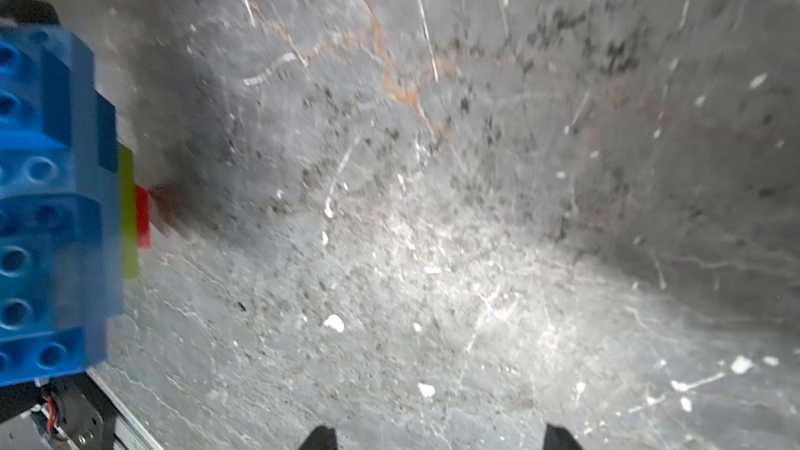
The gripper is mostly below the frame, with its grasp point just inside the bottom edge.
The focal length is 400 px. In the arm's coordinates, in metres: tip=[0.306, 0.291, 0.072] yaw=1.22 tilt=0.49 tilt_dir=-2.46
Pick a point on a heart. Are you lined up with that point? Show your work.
Heart: pixel (20, 181)
Going straight down, the gripper lands at: (515, 330)
Error right in the image: about -0.155 m
Error up in the image: about 0.051 m
Image right, in the arm's axes = (cos(yaw), sin(yaw)) = (cos(1.22), sin(1.22)) = (0.344, 0.939)
Image up, in the arm's axes = (-sin(yaw), cos(yaw)) = (-0.939, 0.344)
Move = error right * image right + error up * image up = -0.155 * (0.344, 0.939) + 0.051 * (-0.939, 0.344) = (-0.101, -0.128) m
Goal = tip + move = (0.306, 0.291) + (-0.101, -0.128) = (0.205, 0.163) m
Length of the move = sqrt((-0.101)^2 + (-0.128)^2) = 0.163 m
Lined up (within 0.02 m)? 0.163 >= 0.02, so no
